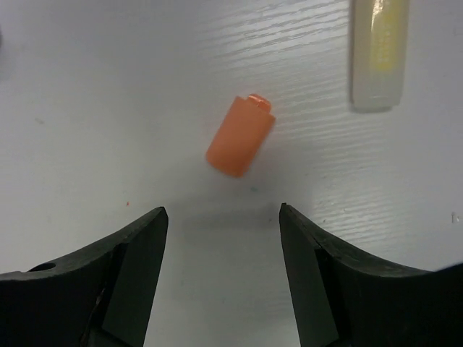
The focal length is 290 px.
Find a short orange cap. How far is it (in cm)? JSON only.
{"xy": [239, 135], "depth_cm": 15.5}
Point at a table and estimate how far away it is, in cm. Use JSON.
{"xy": [108, 87], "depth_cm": 16.8}
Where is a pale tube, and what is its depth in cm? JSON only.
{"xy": [380, 50], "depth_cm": 14.0}
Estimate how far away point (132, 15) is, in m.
0.157
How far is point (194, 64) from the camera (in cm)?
15.9
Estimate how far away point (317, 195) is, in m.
0.167
